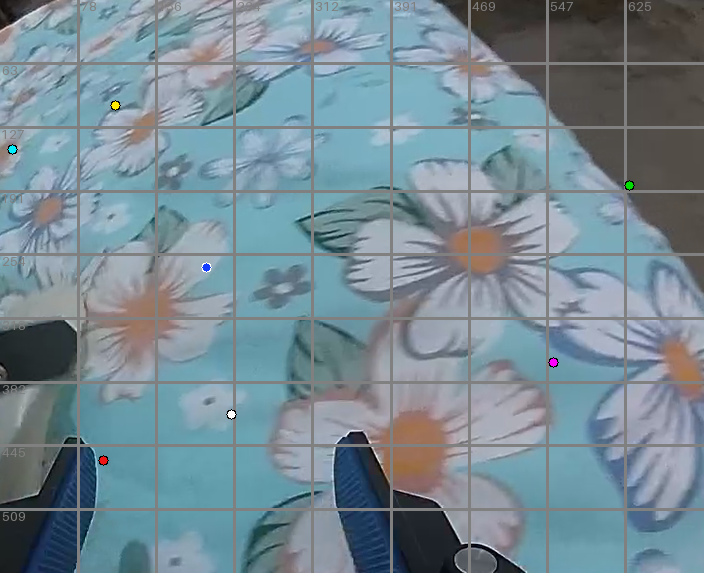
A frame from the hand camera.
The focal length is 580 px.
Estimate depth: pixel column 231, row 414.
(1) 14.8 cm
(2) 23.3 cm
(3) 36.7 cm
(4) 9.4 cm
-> 1
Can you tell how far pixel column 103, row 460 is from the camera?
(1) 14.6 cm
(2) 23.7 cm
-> 1
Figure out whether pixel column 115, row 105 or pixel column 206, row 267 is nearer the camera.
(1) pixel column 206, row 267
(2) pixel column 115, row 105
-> 1
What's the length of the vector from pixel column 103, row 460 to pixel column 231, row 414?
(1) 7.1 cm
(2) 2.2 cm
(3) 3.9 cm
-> 3
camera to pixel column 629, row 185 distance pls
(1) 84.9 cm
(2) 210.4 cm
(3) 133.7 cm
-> 1
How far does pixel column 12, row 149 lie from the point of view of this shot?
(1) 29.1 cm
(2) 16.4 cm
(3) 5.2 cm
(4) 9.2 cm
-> 1
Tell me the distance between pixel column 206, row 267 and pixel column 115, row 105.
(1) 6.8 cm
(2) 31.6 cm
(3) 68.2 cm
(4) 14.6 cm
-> 4
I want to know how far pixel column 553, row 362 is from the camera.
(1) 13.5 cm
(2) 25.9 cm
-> 1
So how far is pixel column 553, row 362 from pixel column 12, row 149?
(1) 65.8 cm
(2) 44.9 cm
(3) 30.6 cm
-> 3
